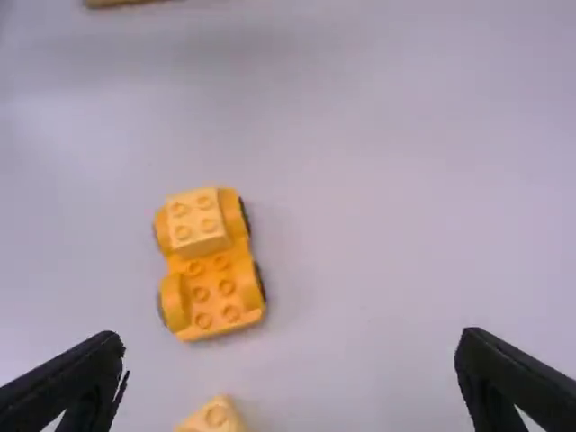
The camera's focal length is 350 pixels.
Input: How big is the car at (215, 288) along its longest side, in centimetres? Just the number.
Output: 8.9
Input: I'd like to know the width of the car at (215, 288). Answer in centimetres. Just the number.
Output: 5.2
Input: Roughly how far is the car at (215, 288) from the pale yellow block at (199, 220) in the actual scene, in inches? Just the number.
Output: 1.6
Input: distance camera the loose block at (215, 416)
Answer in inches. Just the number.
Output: 7.0
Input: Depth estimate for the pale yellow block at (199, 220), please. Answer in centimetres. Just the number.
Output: 20.9
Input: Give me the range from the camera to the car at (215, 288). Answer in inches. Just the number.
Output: 8.2
